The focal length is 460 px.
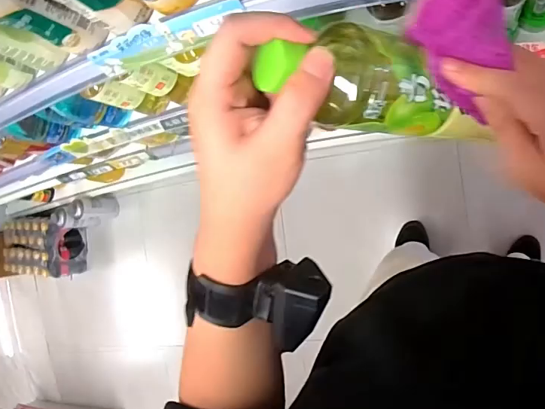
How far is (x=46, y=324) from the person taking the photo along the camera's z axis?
6.249 feet

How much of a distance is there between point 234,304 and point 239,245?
0.046 metres

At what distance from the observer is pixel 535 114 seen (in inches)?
9.08

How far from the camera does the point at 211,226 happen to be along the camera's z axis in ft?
0.929

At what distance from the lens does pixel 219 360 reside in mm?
345

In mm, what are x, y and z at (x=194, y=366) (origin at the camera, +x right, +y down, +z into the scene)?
(-68, 126, 354)

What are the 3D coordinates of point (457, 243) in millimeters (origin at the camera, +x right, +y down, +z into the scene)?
(539, 112, 1271)

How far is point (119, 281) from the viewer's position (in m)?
1.778

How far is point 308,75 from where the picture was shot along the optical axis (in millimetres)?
219

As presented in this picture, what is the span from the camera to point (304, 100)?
0.221 meters

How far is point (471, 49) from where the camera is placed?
23.4 centimetres

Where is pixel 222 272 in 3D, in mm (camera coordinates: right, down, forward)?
(-33, 42, 295)

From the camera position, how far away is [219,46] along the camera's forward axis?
0.723 feet
